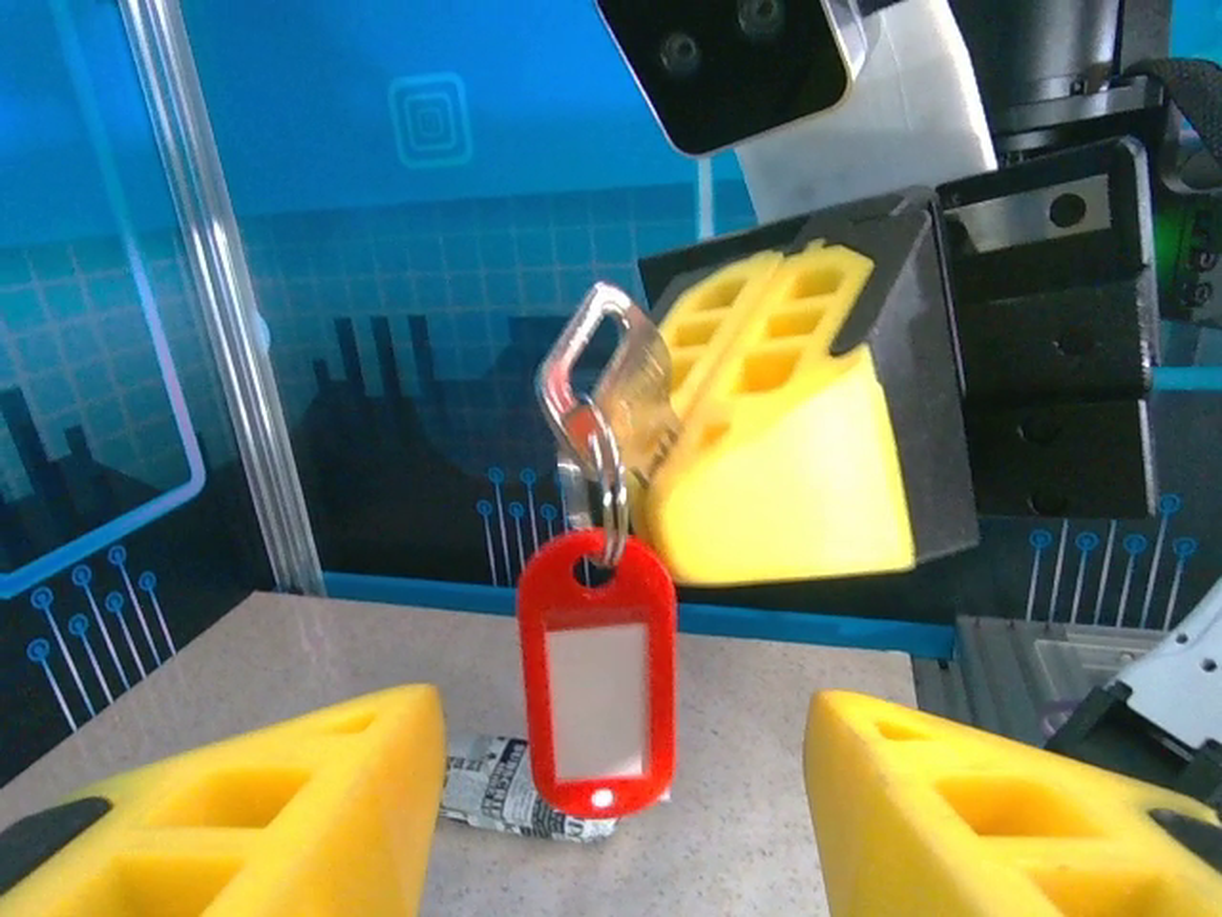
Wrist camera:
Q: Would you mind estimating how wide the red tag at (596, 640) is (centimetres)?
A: 1.9 centimetres
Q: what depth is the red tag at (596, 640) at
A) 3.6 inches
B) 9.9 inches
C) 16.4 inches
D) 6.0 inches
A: A)
